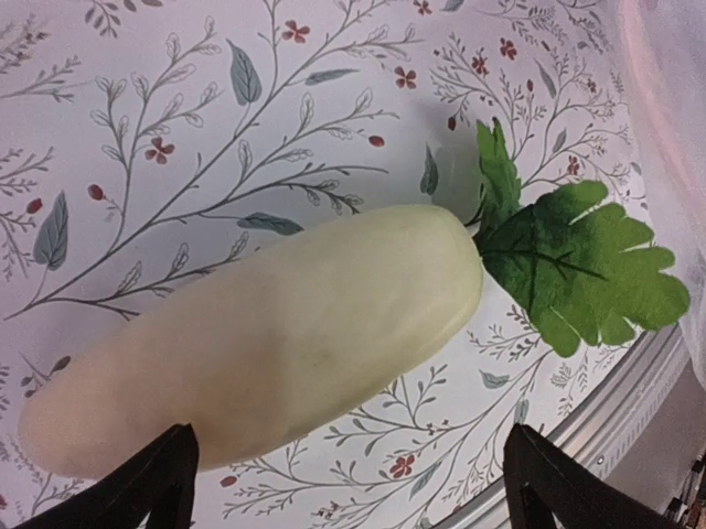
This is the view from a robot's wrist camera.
- finger-to-long cream-white vegetable gap (cm): 3.6
